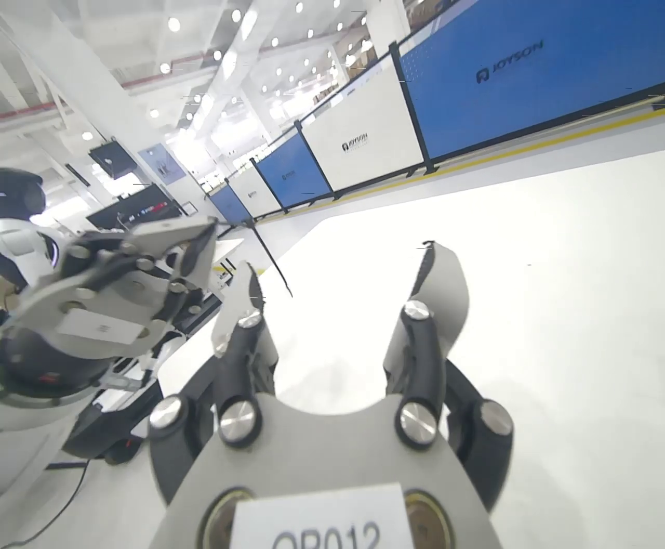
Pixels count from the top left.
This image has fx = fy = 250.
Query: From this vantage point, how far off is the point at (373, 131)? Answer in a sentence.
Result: The point at (373, 131) appears at a camera distance of 244 centimeters.
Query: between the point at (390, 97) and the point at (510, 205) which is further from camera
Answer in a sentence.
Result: Of the two, the point at (390, 97) and the point at (510, 205), the farther is the point at (390, 97).
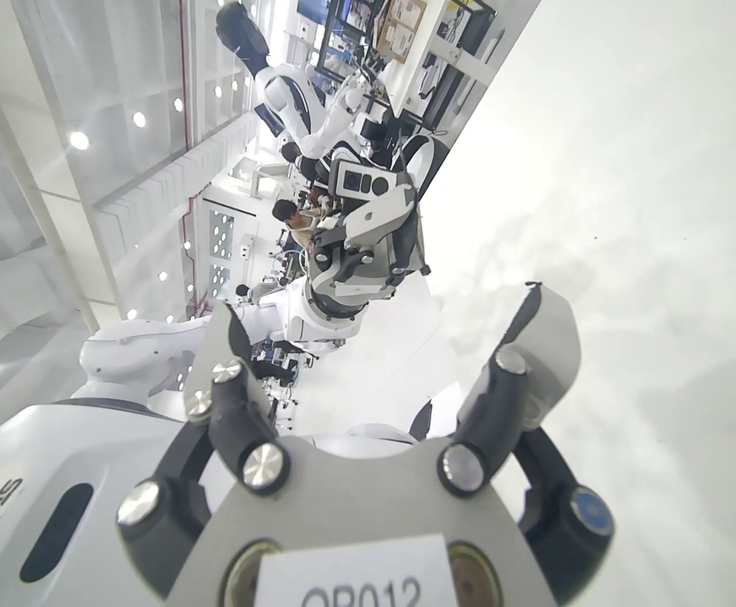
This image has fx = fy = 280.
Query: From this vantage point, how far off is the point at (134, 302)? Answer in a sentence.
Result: The point at (134, 302) appears at a camera distance of 499 centimeters.
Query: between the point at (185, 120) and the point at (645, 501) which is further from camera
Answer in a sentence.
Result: Of the two, the point at (185, 120) and the point at (645, 501), the farther is the point at (185, 120).
